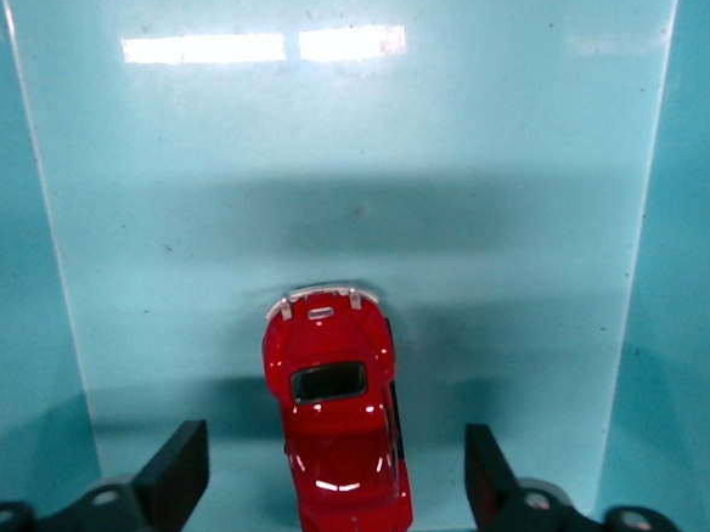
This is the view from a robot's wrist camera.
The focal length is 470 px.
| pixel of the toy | [337, 430] |
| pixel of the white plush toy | White plush toy not visible. |
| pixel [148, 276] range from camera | 6.8 inches. |
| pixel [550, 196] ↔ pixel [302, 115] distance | 3.7 inches. |
